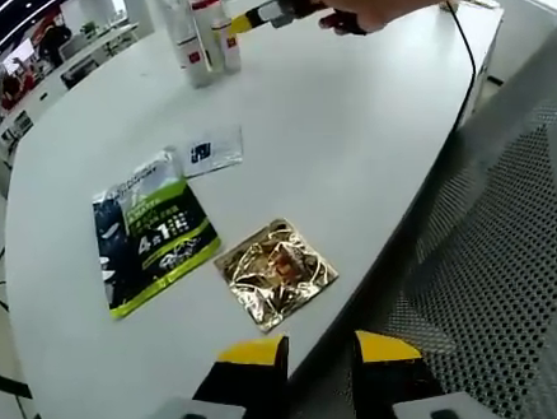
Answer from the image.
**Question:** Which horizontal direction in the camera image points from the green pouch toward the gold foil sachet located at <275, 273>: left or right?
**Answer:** Right

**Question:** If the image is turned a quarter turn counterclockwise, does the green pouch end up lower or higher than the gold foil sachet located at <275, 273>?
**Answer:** Lower

